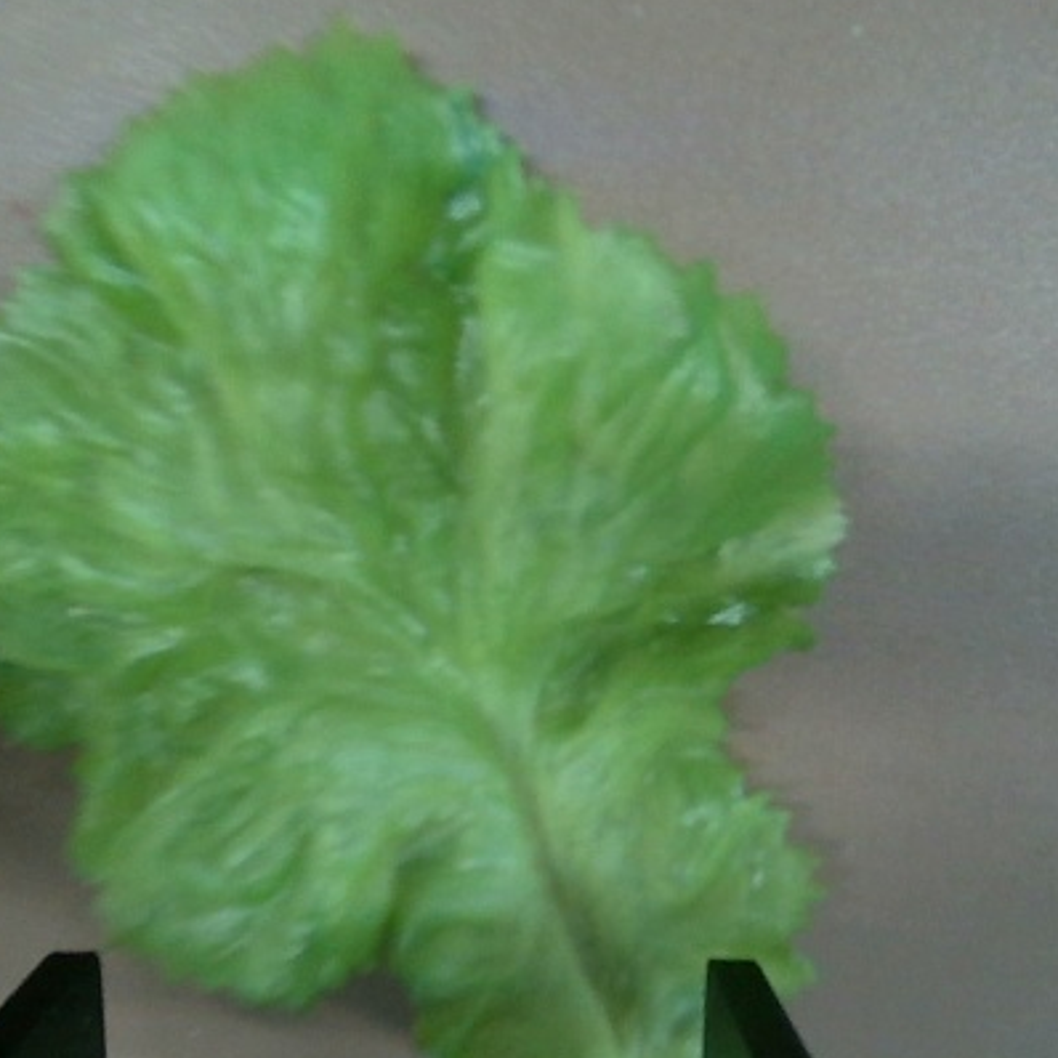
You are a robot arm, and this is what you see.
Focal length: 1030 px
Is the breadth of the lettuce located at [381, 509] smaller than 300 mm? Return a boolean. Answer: True
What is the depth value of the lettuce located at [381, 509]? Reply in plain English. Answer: Estimated at 134 mm.
